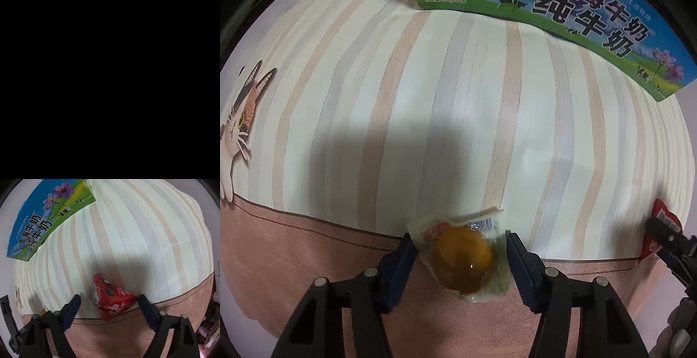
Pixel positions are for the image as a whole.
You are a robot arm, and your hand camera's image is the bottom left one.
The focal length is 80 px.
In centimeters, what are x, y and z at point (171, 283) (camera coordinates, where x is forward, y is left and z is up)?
(9.1, -8.5, -1.5)

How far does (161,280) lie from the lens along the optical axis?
9.6 cm

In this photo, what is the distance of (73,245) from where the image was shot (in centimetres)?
13.2

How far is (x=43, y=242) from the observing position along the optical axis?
0.549 feet

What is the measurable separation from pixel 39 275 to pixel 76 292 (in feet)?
0.438

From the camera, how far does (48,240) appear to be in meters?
0.157

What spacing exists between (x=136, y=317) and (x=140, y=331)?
0.028m

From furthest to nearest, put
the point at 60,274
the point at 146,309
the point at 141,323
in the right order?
the point at 60,274 → the point at 141,323 → the point at 146,309

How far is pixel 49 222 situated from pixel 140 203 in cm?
18.4

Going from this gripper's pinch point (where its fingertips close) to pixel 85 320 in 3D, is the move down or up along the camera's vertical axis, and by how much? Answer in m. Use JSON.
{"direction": "down", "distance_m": 0.051}

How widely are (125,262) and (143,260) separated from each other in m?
0.025

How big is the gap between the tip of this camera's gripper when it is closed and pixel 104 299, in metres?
0.043

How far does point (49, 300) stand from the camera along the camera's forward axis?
151mm

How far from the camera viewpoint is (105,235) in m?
0.117

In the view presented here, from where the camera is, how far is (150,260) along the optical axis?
100mm

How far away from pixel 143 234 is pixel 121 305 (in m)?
0.097

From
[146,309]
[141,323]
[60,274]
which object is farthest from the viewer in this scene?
[60,274]

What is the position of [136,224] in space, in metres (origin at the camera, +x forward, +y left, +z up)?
(0.105, -0.040, 0.071)

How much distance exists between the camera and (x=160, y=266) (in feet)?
0.314

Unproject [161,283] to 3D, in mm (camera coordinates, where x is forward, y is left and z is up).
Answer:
(96, -69, -15)

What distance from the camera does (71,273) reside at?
0.431ft

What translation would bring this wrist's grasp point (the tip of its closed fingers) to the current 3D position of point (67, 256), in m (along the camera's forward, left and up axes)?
(0.005, 0.074, 0.064)

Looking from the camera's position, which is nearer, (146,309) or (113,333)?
(146,309)

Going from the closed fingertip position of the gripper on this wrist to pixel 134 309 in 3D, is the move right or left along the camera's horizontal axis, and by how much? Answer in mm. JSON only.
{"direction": "right", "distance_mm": 35}

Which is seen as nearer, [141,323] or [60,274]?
[141,323]

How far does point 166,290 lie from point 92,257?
0.116 metres
